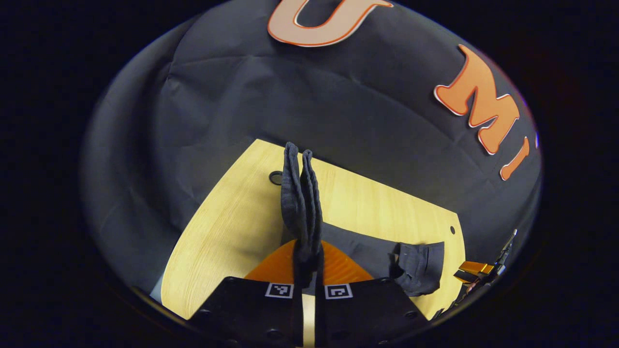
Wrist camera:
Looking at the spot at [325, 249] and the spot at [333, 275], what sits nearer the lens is the spot at [333, 275].
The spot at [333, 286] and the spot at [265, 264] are 0.053 meters apart.
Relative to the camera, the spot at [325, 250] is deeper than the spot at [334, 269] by 0.030 meters.
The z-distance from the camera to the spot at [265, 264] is 0.091 meters.
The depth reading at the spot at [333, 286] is 0.062 meters.
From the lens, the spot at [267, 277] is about 0.073 meters away.
